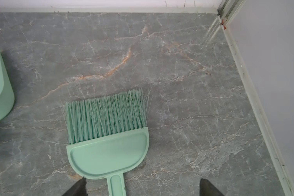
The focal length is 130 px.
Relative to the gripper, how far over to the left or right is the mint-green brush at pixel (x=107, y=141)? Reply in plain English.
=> To line the gripper up with the mint-green brush at pixel (x=107, y=141), it needs to move 5.2 cm left.
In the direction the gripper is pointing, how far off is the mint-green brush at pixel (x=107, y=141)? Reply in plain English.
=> Depth-wise, along the approach, the mint-green brush at pixel (x=107, y=141) lies in front of the fingers by 10.0 cm.
